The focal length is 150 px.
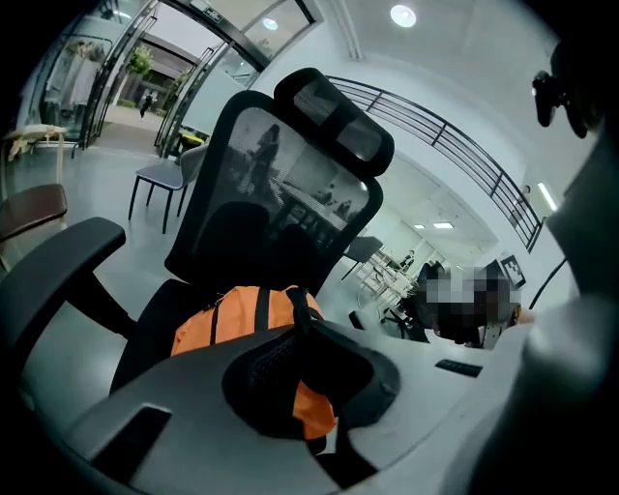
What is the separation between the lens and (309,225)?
0.41 m

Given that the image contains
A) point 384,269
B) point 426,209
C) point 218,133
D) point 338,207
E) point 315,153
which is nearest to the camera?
point 218,133

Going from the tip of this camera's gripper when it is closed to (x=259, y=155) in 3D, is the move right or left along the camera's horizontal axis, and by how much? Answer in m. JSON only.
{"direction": "left", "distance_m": 0.123}

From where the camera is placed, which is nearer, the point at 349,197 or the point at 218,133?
the point at 218,133

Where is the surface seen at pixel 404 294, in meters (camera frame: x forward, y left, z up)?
(1.647, -1.245, -0.607)

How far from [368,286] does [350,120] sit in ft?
9.16

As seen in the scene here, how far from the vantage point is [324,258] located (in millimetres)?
457

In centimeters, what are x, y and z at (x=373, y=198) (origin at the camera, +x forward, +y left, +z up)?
(44.6, -21.6, 16.2)

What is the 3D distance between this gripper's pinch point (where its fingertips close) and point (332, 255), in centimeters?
35.9

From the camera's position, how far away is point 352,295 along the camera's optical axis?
1.99 m

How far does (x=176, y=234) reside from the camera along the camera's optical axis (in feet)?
3.27

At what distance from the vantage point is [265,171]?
321 millimetres

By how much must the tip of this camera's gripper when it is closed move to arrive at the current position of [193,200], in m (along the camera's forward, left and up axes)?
(0.166, 0.269, 0.161)

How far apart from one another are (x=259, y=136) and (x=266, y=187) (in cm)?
12.4

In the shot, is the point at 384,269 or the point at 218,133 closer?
the point at 218,133

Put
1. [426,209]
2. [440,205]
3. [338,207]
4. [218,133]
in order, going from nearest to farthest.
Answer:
[218,133]
[338,207]
[440,205]
[426,209]

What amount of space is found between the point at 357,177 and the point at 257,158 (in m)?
0.29

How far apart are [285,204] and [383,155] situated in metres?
0.31

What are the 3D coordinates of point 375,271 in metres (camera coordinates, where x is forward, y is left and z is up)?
(2.217, -1.084, -0.382)

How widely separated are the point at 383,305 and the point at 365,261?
107.9 centimetres

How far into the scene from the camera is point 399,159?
240.5 centimetres

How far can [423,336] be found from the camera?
161.9 centimetres

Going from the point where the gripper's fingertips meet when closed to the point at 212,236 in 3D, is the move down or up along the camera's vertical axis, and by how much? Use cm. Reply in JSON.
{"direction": "up", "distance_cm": 8.1}

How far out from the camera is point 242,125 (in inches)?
10.37

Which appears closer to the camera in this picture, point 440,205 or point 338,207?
point 338,207

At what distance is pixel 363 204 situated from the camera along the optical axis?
17.65 inches

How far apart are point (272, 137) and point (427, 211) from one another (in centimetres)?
499.5
